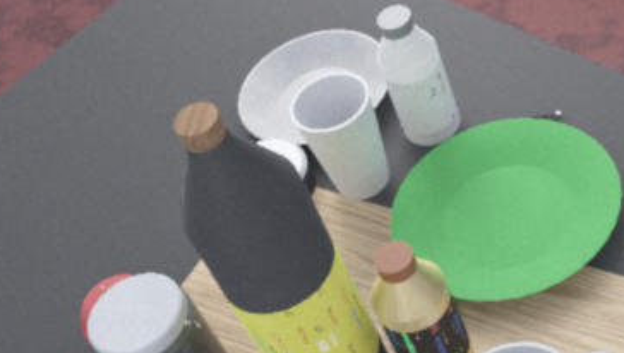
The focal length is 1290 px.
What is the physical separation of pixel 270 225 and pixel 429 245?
0.28 meters

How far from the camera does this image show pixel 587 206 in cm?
107.6

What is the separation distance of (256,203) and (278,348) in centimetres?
14.6

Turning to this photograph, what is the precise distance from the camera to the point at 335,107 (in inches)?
46.01

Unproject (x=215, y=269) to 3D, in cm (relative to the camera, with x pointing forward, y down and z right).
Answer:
(89.6, 6.4, -6.6)

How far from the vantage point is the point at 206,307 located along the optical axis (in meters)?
1.15

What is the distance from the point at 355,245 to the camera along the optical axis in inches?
45.03

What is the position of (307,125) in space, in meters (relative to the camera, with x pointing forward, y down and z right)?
(1.155, -0.045, -0.004)

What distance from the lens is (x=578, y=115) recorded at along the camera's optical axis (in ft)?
3.81

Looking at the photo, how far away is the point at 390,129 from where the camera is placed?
1229mm

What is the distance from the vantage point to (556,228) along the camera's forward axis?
1.08 meters

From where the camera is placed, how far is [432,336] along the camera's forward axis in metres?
0.97

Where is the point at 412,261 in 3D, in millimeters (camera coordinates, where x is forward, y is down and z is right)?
(934, 62, 73)

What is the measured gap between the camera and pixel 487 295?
1.04 m
